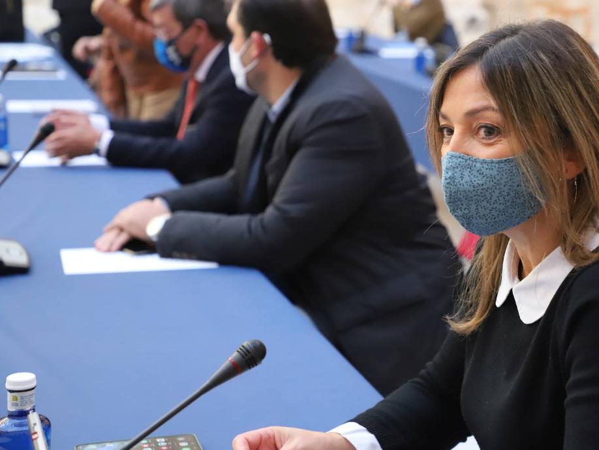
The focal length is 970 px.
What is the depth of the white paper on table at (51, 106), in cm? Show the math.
Opposite edges: (6, 107), (97, 105)
Physical size ≈ 36.8 cm
Apparent size = sqrt((97 - 6)^2 + (107 - 105)^2) = 91 px
Depth = focal length * physical size / apparent size = 970 * 36.8 / 91 = 392.3 cm
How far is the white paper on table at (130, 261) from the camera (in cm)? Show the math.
Opposite edges: (63, 269), (217, 263)
Physical size ≈ 32.8 cm
Apparent size = sqrt((217 - 63)^2 + (269 - 263)^2) = 154 px
Depth = focal length * physical size / apparent size = 970 * 32.8 / 154 = 206.6 cm
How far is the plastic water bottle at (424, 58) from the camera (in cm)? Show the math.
Opposite edges: (423, 38), (426, 74)
Physical size ≈ 19.9 cm
Apparent size = sqrt((426 - 423)^2 + (74 - 38)^2) = 36 px
Depth = focal length * physical size / apparent size = 970 * 19.9 / 36 = 536.2 cm
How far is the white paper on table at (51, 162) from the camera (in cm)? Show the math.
Opposite edges: (13, 158), (105, 158)
Physical size ≈ 28.7 cm
Apparent size = 105 - 13 = 92 px
Depth = focal length * physical size / apparent size = 970 * 28.7 / 92 = 302.6 cm
